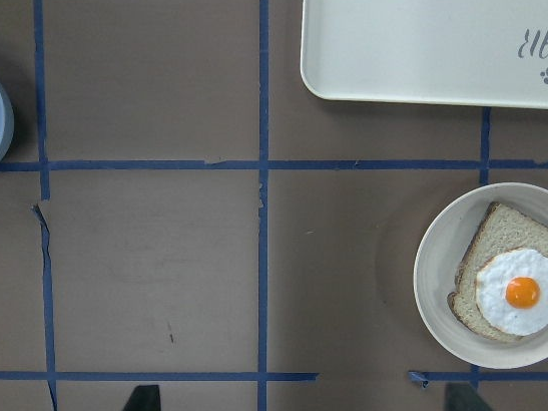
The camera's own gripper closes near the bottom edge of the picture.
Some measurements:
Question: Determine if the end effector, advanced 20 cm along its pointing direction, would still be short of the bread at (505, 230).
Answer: Yes

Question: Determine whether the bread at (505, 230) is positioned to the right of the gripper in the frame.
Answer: Yes

